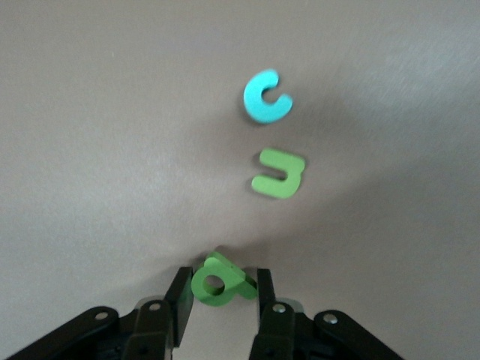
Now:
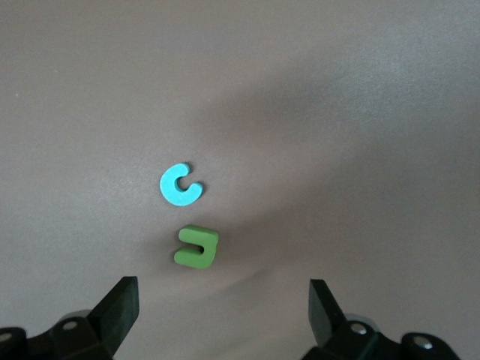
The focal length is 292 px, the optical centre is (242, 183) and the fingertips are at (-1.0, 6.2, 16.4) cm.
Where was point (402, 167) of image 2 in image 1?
out of view
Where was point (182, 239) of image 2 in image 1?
[263, 162]
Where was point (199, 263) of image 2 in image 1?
[280, 191]
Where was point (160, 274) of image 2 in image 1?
[231, 203]
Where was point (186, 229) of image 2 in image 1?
[269, 151]
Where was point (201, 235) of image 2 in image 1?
[285, 159]
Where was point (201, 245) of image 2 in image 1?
[285, 170]
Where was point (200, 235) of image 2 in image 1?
[285, 158]
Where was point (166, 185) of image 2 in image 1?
[251, 97]
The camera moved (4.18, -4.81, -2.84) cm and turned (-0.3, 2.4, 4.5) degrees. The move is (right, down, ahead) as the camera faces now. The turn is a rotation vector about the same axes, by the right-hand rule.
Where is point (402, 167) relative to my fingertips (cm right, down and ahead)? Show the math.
Match in image 1: out of view, so can't triangulate
Depth by eye ≈ 18.2 cm
Right of the camera = (x − centre x) × depth ÷ focal length = (402 − 242) × 18.2 ÷ 292 = 10.0 cm
Down from the camera = (y − centre y) × depth ÷ focal length = (167 − 183) × 18.2 ÷ 292 = -1.0 cm
Offset = (right, down, depth) − fingertips = (10.0, -1.0, 18.2) − (-1.0, 6.2, 16.4) = (11.0, -7.2, 1.8) cm
Between the fingers? no
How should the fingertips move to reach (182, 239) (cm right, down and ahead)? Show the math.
Match in image 1: (263, 162)
Lens distortion: small
Without the rotation = (263, 162) rotated by (0.3, -2.4, -4.5) degrees = (249, 159)
Parallax in y = 159 − 239 = -80 px
Pixels from centre = 159 − 183 = -24 px
Depth = (focal length × move down − pixels from centre × move ahead) ÷ parallax = (292 × (-4.81) − (-24) × (-2.84)) ÷ (-80) = (-1404.52 − 68.16) ÷ (-80) = -1472.68 ÷ (-80) = 18.4 cm
Right of the camera = (x − centre x) × depth ÷ focal length = (182 − 242) × 18.4 ÷ 292 = -3.8 cm
Down from the camera = (y − centre y) × depth ÷ focal length = (239 − 183) × 18.4 ÷ 292 = 3.5 cm
Offset = (right, down, depth) − fingertips = (-3.8, 3.5, 18.4) − (-1.0, 6.2, 16.4) = (-2.8, -2.7, 2.0) cm
Between the fingers? no
